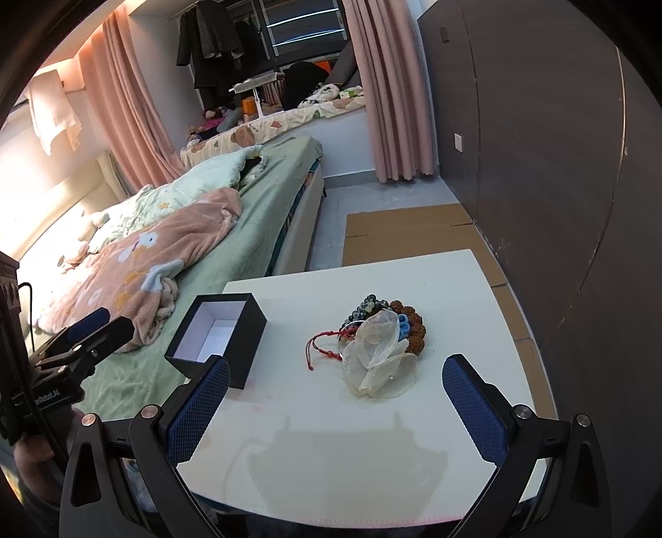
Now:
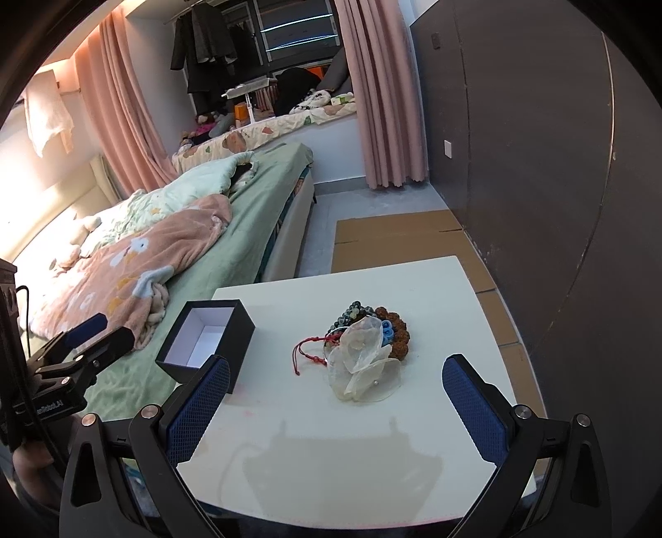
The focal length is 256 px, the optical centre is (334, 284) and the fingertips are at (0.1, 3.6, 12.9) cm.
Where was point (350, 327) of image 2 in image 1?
[366, 321]
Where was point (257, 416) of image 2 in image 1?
[265, 411]
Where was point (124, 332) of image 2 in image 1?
[123, 322]
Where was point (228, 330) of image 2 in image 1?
[240, 324]
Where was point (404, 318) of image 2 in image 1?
[419, 312]
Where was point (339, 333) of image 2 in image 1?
[354, 327]
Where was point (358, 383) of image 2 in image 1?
[374, 379]
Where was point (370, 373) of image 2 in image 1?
[386, 368]
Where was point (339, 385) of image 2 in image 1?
[354, 381]
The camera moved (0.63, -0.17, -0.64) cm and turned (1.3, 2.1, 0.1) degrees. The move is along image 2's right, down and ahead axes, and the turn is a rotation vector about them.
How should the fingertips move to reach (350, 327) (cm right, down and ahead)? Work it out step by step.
Same point in image 1: (366, 321)
Lens distortion: small
Corrected for the turn = (366, 321) rotated by (-1.3, -2.1, -0.1) degrees = (357, 327)
Parallax in x = 357 − 350 = 7 px, too small to triangulate
Depth ≈ 25.6 cm
Right of the camera = (x − centre x) × depth / focal length = (350 − 334) × 25.6 / 256 = 1.6 cm
Down from the camera = (y − centre y) × depth / focal length = (327 − 284) × 25.6 / 256 = 4.3 cm
Offset = (right, down, depth) − fingertips = (1.6, 4.3, 25.6) − (0.1, 3.6, 12.9) = (1.5, 0.7, 12.7) cm
Would closing now pinch that exact spot? no
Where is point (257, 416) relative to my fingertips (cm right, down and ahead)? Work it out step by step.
Same point in image 1: (265, 411)
Lens distortion: too large to triangulate
Depth ≈ 26.1 cm
Right of the camera ≈ -9.1 cm
Down from the camera ≈ 15.4 cm
Offset = (right, down, depth) − fingertips = (-9.1, 15.4, 26.1) − (0.1, 3.6, 12.9) = (-9.2, 11.8, 13.2) cm
Would closing now pinch that exact spot? no
